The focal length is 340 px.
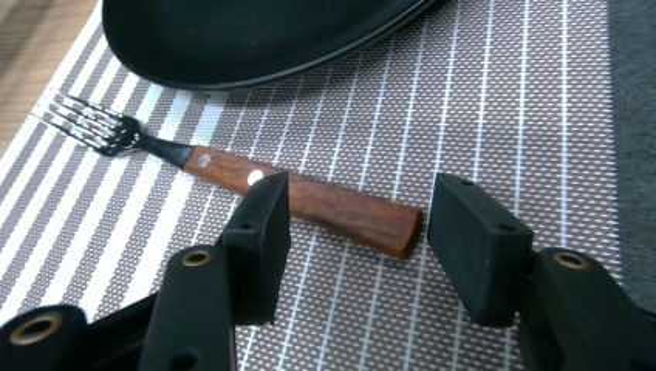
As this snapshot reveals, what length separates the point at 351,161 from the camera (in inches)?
5.07

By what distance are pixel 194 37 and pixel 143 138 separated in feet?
0.191

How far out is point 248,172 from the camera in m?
0.129

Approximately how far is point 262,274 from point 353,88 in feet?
0.314

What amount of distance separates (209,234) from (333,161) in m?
0.058

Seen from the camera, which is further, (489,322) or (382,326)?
(382,326)

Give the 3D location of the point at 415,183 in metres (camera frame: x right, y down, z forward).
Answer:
(0.031, -0.001, 0.117)

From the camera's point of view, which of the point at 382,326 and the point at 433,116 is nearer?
the point at 382,326

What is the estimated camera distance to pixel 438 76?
0.132m

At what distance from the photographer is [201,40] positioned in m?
0.172

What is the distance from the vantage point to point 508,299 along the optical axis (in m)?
0.070

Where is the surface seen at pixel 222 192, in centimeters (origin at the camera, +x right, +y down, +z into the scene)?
(-4.4, 0.3, 14.2)

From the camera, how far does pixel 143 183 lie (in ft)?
0.520

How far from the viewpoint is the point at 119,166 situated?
0.169 m

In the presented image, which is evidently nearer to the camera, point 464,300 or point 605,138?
point 464,300

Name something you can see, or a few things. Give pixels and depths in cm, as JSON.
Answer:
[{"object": "striped placemat", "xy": [495, 116], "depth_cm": 11.8}, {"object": "wooden-handled steel fork", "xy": [310, 200], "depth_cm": 10.9}]

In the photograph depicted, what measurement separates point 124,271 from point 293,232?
7.9cm

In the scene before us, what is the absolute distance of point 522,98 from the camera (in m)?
0.118
